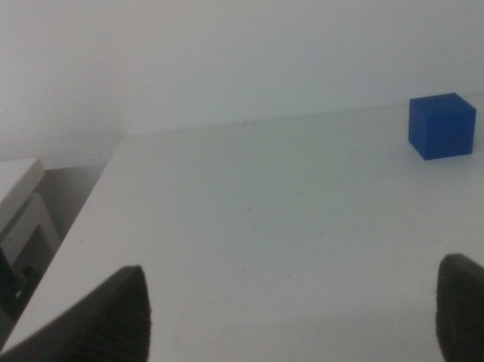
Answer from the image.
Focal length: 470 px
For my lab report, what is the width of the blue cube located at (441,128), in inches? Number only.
2.8
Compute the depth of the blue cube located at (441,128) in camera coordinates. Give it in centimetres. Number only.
48.8
